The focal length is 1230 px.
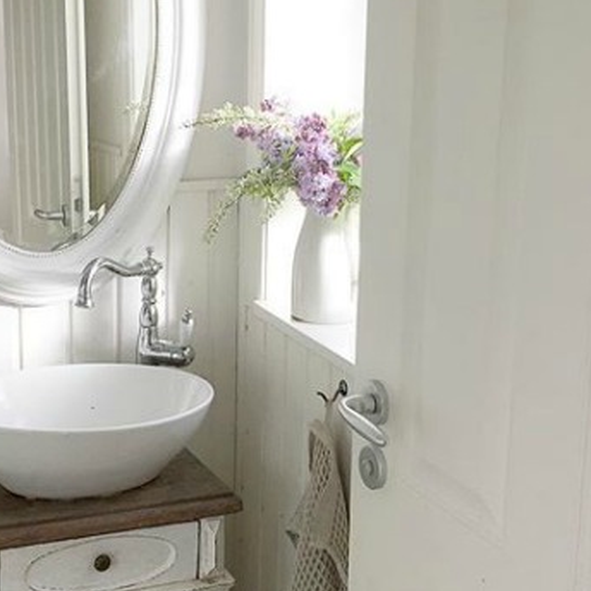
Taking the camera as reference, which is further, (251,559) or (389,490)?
(251,559)

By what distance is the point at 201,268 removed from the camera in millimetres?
2179

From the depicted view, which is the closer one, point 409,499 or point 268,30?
point 409,499

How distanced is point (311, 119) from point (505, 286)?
86 cm

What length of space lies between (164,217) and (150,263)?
0.37 ft

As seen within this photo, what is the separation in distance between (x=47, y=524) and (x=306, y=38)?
3.08 ft

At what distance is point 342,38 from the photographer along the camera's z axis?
2.13 meters

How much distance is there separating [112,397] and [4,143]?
453mm

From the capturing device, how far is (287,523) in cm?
203

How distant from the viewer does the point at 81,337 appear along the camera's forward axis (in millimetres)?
2102

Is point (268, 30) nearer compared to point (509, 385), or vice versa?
point (509, 385)

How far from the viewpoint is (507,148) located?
1.08m

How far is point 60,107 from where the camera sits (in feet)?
6.62

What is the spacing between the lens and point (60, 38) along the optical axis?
2001mm

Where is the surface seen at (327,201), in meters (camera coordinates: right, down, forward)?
(0.05, -0.14, 1.87)

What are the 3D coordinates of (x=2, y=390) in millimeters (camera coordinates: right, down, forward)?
(-477, 155, 1973)

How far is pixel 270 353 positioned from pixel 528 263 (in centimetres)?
107

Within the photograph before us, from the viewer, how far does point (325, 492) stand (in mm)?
1683

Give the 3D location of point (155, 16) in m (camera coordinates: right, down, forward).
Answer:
(-0.23, -0.47, 2.05)

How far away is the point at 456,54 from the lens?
1.15 meters

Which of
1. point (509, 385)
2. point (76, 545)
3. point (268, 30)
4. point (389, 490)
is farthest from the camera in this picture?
point (268, 30)

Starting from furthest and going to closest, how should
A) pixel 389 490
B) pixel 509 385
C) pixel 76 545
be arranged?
pixel 76 545 → pixel 389 490 → pixel 509 385

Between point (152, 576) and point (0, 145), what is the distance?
0.73 meters
